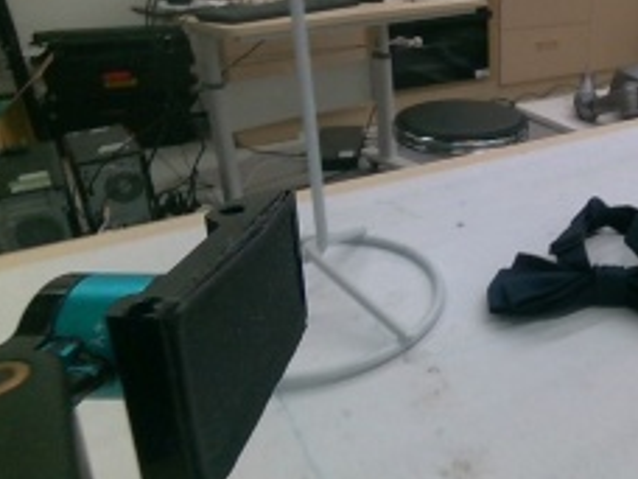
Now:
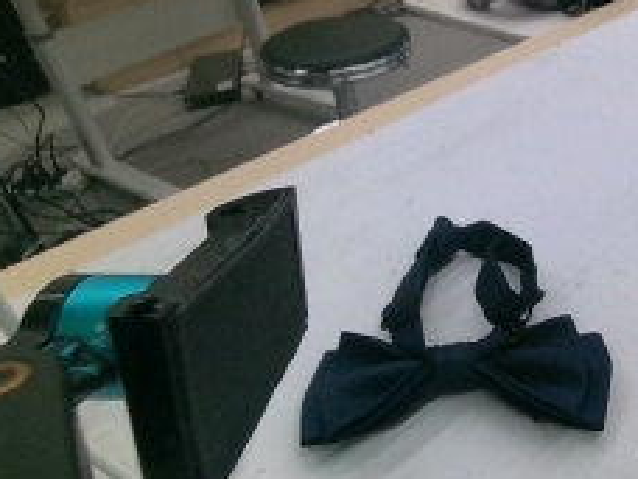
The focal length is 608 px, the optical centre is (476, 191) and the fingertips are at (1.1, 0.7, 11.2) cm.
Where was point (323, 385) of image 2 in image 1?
[506, 278]
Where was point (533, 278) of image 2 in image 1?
out of view
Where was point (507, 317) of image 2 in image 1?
out of view
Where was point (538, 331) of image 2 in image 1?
out of view
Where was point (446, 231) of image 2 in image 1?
[598, 208]
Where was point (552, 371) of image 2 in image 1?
out of view
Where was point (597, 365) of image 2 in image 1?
out of view
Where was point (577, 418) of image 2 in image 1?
out of view
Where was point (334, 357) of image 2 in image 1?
[512, 266]
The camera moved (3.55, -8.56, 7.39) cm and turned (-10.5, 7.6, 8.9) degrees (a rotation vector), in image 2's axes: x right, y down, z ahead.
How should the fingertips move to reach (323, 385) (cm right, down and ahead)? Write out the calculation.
In image 1: (506, 278)
Lens distortion: small
Corrected for the turn = (506, 278) rotated by (10.5, -7.6, -8.9) degrees = (430, 167)
Disparity in y = 167 - 385 = -218 px
Pixels from centre = 167 - 191 = -24 px
Depth = (focal length × move down - pixels from centre × move ahead) / disparity = (608 × (-8.56) - (-24) × 7.39) / (-218) = (-5204.48 - (-177.36)) / (-218) = -5027.12 / (-218) = 23.1 cm
Right of the camera = (x - centre x) × depth / focal length = (323 - 476) × 23.1 / 608 = -5.8 cm
Down from the camera = (y - centre y) × depth / focal length = (385 - 191) × 23.1 / 608 = 7.4 cm
From the fingertips = (right, down, depth) - fingertips = (-5.8, 7.4, 23.1) - (1.1, 0.7, 11.2) = (-6.9, 6.7, 11.9) cm
Between the fingers? no
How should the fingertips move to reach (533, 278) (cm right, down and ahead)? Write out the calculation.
In image 1: out of view, so can't triangulate
Estimated depth ≈ 27.4 cm
Right of the camera = (x - centre x) × depth / focal length = (533 - 476) × 27.4 / 608 = 2.6 cm
Down from the camera = (y - centre y) × depth / focal length = (278 - 191) × 27.4 / 608 = 3.9 cm
From the fingertips = (right, down, depth) - fingertips = (2.6, 3.9, 27.4) - (1.1, 0.7, 11.2) = (1.5, 3.2, 16.2) cm
Between the fingers? no
